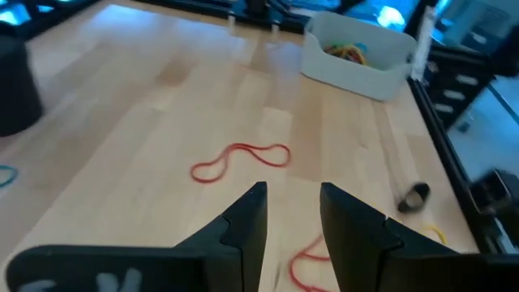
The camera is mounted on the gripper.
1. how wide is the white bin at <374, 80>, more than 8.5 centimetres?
Yes
